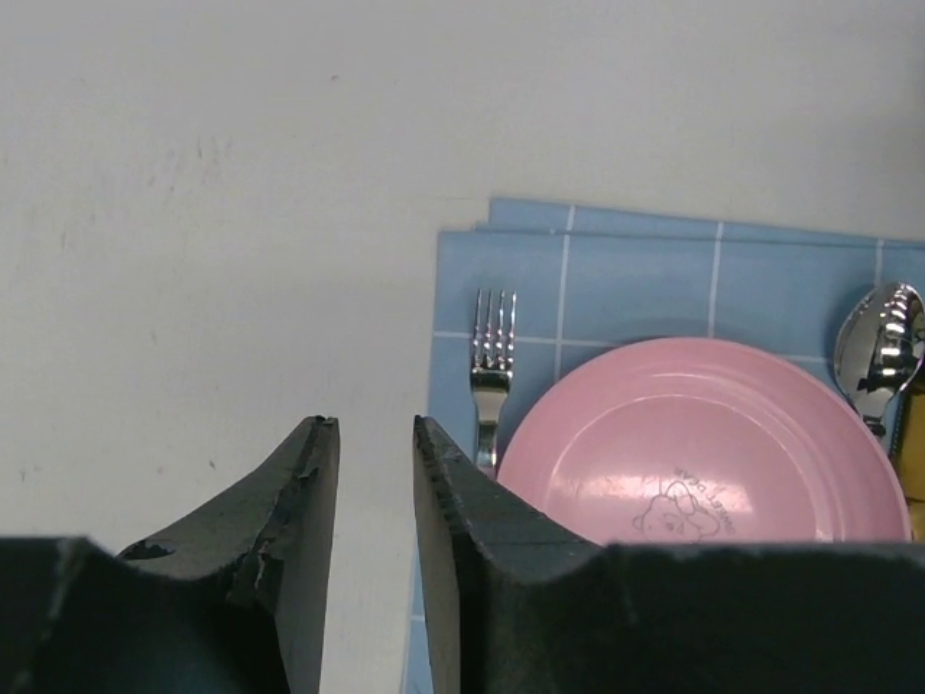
From the wrist camera view, how far is the spoon at pixel <883, 331> from the fingertips? I need it in millimeters.
The gap is 308 mm.
How far to go forward till I'm level with the plate at pixel <688, 444>? I need it in millimeters.
Approximately 83 mm.
How far off is the gold knife at pixel <918, 427> from the hand's fingertips? I need it in millimeters.
The gap is 334 mm.
Is the plate at pixel <688, 444> positioned to the left or right of the gripper in this frame?
From what I can see, right.
I need the approach-axis distance from the fingertips to the fork at pixel <496, 314>. I need it in millimeters.
That'd be 160 mm.
With respect to the gripper, is the fork at pixel <496, 314> located on the left or on the right?
I'm going with right.
